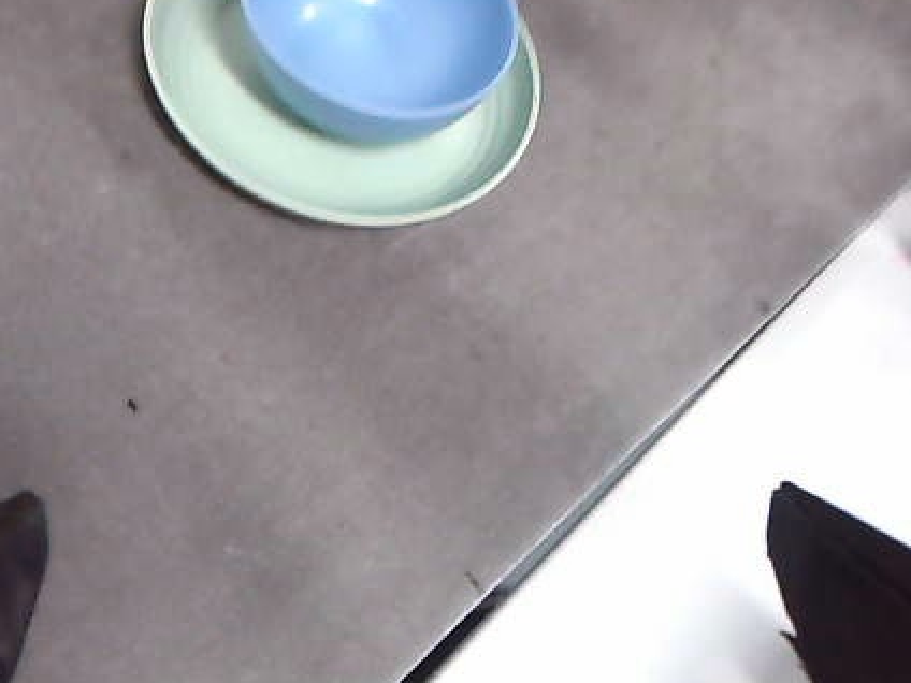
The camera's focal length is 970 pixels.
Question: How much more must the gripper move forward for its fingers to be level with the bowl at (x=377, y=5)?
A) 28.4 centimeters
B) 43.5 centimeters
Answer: B)

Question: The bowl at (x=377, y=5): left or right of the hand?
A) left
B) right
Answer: A)

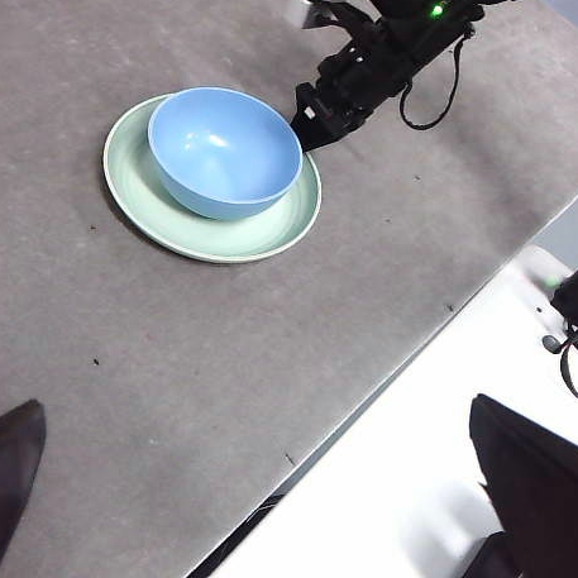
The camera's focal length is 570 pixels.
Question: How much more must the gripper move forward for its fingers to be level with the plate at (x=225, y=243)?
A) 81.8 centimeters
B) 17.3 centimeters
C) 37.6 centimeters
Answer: C)

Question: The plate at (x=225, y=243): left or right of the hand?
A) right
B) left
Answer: B)

